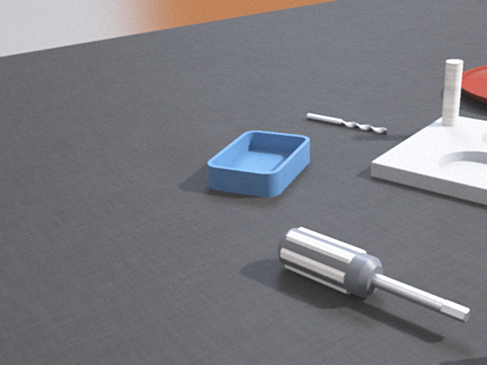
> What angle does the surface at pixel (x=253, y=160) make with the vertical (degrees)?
90°
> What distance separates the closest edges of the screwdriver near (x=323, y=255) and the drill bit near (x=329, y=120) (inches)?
7.2 in
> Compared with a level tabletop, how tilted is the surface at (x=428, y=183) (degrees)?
90°
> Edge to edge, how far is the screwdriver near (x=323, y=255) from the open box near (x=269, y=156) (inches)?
2.8 in
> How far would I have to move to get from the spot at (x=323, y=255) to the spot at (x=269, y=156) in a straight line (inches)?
6.4 in
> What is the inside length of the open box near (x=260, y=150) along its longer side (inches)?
2.5 in
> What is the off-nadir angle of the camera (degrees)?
66°
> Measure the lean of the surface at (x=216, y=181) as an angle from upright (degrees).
0°
